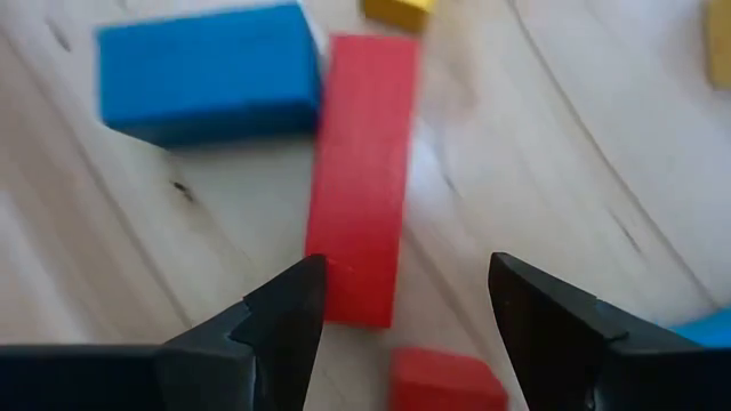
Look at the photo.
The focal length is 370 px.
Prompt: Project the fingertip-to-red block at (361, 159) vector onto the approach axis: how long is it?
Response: 13 millimetres

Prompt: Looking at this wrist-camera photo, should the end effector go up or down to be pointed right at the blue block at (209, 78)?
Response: Up

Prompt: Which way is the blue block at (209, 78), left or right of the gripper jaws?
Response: Left

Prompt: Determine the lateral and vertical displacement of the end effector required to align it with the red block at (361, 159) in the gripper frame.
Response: Left 13 millimetres, then up 30 millimetres

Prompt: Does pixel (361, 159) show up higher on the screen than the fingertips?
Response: Yes

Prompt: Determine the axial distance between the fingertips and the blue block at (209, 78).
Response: 14 millimetres

